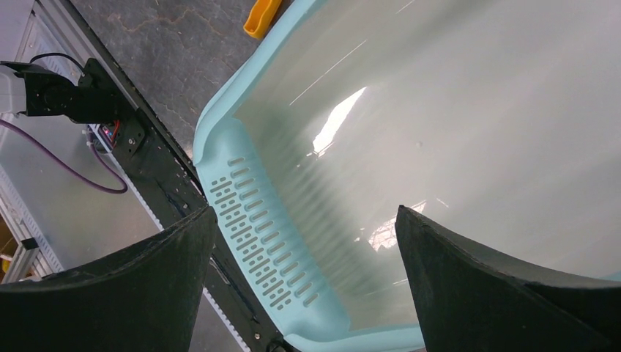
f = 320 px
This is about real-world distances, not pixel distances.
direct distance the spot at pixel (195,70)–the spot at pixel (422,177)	37.2 cm
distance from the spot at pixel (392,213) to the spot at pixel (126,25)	54.4 cm
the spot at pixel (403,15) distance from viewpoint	34.5 cm
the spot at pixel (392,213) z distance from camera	38.6 cm
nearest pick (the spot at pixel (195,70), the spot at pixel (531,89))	The spot at pixel (531,89)
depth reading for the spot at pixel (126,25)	54.4 cm
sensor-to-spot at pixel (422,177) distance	36.5 cm
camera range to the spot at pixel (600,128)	29.1 cm
